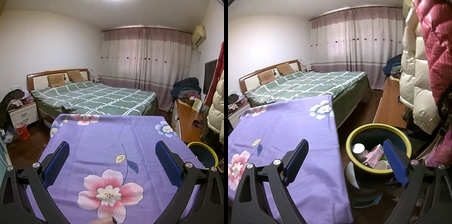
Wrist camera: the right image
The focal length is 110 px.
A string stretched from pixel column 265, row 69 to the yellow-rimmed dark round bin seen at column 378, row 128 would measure two thousand eight hundred seven millimetres.
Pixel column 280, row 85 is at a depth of one thousand nine hundred ninety millimetres.
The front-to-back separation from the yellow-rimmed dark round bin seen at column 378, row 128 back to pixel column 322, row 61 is two thousand seven hundred ninety-five millimetres.
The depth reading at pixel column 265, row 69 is two thousand six millimetres.
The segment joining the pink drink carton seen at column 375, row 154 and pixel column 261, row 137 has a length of four hundred fifty-five millimetres.
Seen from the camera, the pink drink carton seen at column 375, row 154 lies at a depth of three hundred sixty-seven millimetres.
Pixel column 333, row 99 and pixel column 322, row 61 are two thousand six hundred ninety-two millimetres apart.
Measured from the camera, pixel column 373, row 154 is three hundred sixty-eight millimetres away.
